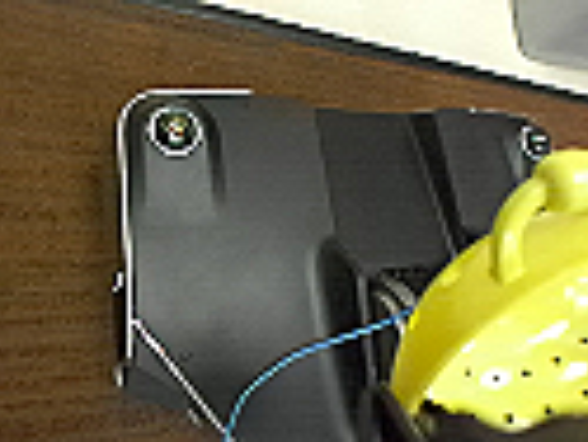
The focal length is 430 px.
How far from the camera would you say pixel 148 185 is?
0.46 meters

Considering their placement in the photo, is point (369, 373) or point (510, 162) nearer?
point (369, 373)

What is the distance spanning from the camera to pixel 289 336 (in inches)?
17.81

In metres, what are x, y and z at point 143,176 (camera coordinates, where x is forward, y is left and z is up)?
(0.459, 0.157, 0.047)

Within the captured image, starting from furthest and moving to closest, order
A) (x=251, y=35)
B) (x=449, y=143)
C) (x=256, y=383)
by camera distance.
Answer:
(x=251, y=35)
(x=449, y=143)
(x=256, y=383)

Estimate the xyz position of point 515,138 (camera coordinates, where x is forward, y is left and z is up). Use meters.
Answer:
(0.649, -0.347, 0.129)

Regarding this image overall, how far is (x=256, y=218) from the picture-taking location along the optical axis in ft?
1.58

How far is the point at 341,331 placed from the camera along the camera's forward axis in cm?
45.5

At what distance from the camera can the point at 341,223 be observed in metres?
0.55

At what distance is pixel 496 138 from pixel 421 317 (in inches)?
22.68

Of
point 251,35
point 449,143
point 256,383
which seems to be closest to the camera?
point 256,383

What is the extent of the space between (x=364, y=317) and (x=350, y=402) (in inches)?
3.79

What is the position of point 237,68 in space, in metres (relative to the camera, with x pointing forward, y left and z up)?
(0.770, 0.100, 0.274)

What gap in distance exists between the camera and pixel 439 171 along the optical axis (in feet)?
1.98

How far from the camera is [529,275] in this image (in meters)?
0.13

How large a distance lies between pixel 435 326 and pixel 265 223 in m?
0.35

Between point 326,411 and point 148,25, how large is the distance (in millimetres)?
664

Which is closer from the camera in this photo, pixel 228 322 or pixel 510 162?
pixel 228 322

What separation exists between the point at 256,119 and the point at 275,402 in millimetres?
317

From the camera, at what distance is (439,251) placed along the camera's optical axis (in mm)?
580

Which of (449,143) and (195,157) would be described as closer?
(195,157)

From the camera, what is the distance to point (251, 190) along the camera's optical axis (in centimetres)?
49.0

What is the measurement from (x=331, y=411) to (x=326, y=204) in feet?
0.75
